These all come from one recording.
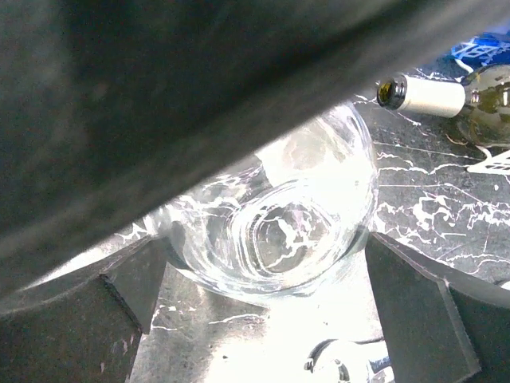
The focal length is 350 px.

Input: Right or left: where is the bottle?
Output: right
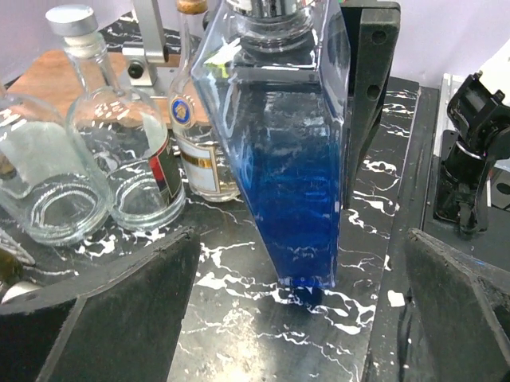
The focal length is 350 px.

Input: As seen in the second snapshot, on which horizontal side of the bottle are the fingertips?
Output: right
